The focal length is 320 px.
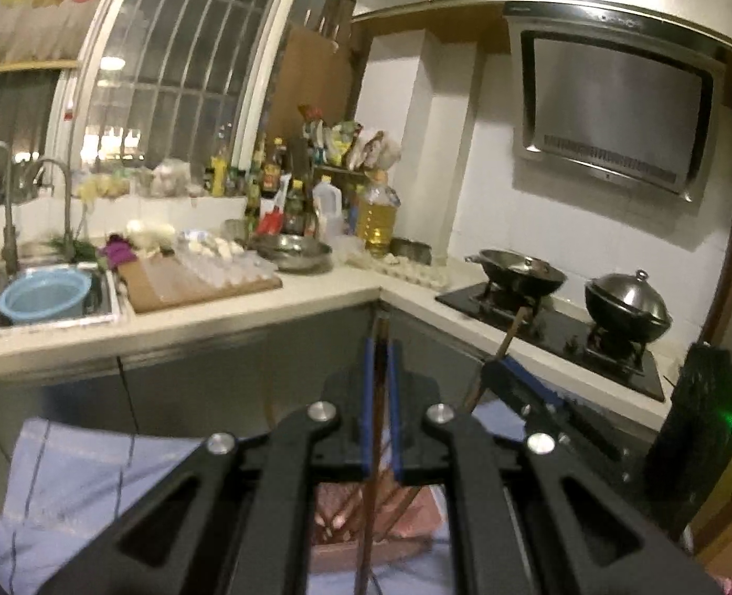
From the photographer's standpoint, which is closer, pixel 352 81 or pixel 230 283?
pixel 230 283

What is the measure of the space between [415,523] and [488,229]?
1.187 meters

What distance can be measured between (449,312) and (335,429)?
84.4 cm

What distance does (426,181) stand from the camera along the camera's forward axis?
1300 mm

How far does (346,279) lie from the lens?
0.980 m

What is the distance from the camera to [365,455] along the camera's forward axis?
0.067m

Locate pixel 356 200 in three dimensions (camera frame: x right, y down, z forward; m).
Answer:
(-0.036, -0.356, 1.149)

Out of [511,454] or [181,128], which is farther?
[181,128]

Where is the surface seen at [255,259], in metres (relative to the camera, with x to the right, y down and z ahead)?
(-0.292, -0.098, 0.818)

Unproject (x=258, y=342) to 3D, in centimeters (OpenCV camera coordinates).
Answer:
(-24.8, 10.7, 71.4)

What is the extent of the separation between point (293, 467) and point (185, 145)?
135.6cm

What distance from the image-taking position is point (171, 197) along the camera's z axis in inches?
35.18

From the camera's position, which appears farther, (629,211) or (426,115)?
(426,115)

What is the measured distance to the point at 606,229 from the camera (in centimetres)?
94.0

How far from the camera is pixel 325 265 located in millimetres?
1047

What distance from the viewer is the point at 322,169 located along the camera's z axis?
111.9 centimetres

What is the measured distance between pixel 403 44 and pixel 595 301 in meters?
1.258

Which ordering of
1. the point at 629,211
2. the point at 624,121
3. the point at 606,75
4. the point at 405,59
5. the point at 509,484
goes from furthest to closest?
the point at 405,59
the point at 629,211
the point at 624,121
the point at 606,75
the point at 509,484

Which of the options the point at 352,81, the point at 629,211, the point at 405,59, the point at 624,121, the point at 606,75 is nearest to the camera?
the point at 606,75

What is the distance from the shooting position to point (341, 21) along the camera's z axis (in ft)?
3.924

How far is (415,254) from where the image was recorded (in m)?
1.257

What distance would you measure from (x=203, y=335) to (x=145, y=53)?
1.079 meters

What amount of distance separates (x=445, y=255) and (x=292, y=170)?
0.745 meters
